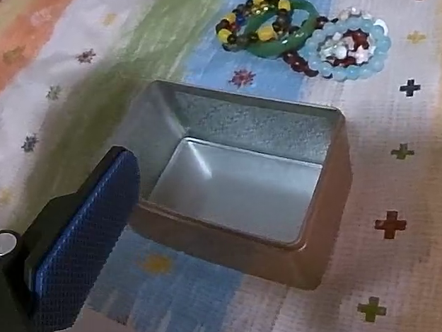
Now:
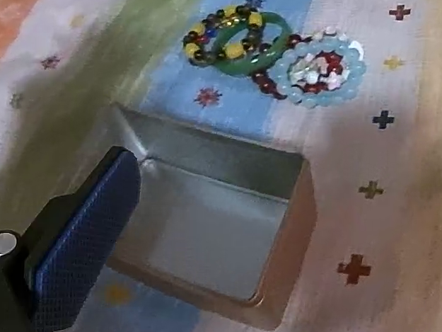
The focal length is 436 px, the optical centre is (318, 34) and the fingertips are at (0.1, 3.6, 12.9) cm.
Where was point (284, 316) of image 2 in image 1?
[324, 273]
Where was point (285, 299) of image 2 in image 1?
[324, 257]
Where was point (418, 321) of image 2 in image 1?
out of view
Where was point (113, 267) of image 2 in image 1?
[152, 238]
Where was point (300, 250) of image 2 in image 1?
[337, 211]
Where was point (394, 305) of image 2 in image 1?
[431, 257]
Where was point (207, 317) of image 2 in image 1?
[248, 280]
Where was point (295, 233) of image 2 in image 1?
[331, 195]
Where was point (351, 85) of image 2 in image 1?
[377, 58]
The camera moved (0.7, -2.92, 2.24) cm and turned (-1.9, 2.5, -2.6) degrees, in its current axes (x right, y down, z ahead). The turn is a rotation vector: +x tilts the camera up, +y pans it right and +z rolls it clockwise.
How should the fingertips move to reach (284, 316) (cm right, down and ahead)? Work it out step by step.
Same point in image 1: (324, 273)
Lens distortion: too large to triangulate
Depth by eye ≈ 21.8 cm
Right of the camera ≈ -2.0 cm
Down from the camera ≈ 16.6 cm
Offset = (right, down, depth) - fingertips = (-2.0, 16.6, 21.8) - (0.1, 3.6, 12.9) = (-2.1, 13.0, 8.9) cm
Is that point where the fingertips would close? no
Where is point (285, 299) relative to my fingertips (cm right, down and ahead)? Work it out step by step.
Same point in image 1: (324, 257)
Lens distortion: too large to triangulate
Depth by eye ≈ 21.9 cm
Right of the camera ≈ -1.9 cm
Down from the camera ≈ 15.4 cm
Offset = (right, down, depth) - fingertips = (-1.9, 15.4, 21.9) - (0.1, 3.6, 12.9) = (-2.0, 11.8, 9.0) cm
Is that point where the fingertips would close? no
